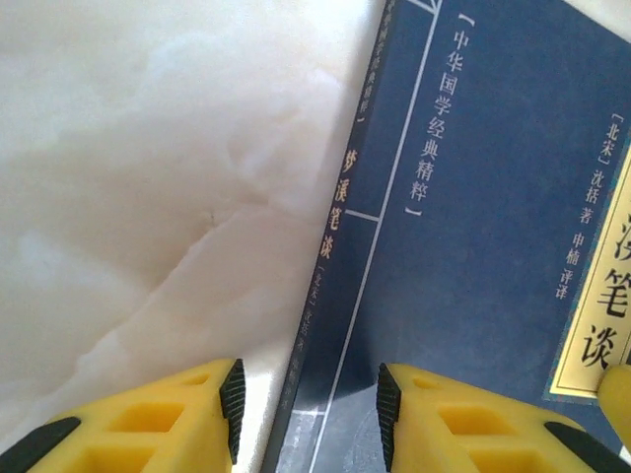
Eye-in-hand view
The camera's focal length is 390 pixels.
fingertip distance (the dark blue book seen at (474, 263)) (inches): 2.1
